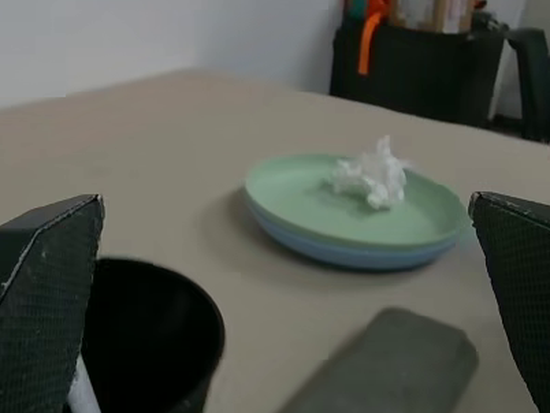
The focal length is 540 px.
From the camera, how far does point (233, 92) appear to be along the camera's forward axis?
0.82 m

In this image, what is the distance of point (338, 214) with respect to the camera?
453 millimetres

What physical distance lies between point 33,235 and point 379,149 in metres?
0.46

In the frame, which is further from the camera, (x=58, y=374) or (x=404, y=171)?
(x=404, y=171)

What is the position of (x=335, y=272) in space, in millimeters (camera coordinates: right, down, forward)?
(42, 46, 387)

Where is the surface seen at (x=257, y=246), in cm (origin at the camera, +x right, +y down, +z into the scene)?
(-1.3, 3.0, 41.1)

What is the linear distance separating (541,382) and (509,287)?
15 millimetres

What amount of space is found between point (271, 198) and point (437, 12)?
2.463 ft

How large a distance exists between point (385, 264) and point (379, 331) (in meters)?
0.09

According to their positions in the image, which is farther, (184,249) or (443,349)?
(184,249)

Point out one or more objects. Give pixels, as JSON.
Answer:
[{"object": "white barrel", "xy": [86, 409]}]

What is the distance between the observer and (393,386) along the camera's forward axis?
26.0cm

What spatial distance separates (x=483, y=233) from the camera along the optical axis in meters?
0.10

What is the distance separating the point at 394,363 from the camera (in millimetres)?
276

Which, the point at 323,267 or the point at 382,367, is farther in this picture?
the point at 323,267

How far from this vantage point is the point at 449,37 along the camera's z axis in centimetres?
106.8

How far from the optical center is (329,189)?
0.50m

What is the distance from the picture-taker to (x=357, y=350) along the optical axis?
285 millimetres
